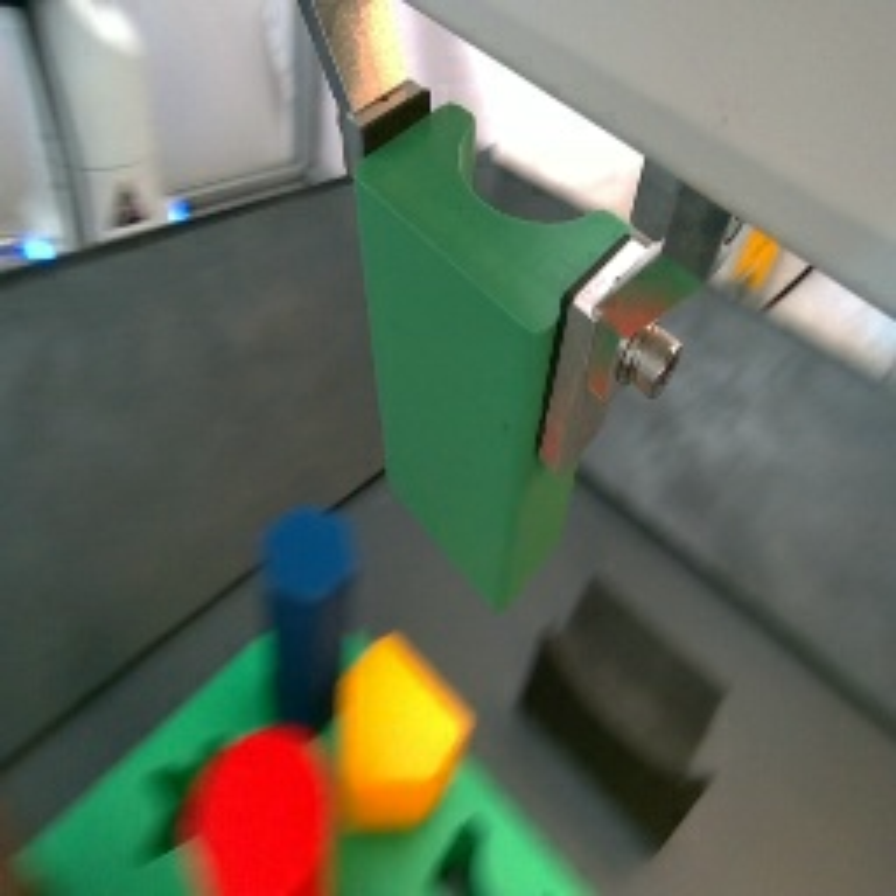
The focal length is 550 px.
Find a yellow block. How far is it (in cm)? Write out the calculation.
Pixel: (407, 733)
Edge pixels: (341, 731), (470, 731)
Apparent span = 470 - 341 = 129 px
Real span ≈ 6.9 cm
Distance = focal length × real span / apparent span = 550 × 6.9 / 129 = 29.4 cm
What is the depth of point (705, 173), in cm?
6.6
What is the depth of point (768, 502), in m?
0.52
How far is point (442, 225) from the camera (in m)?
0.12
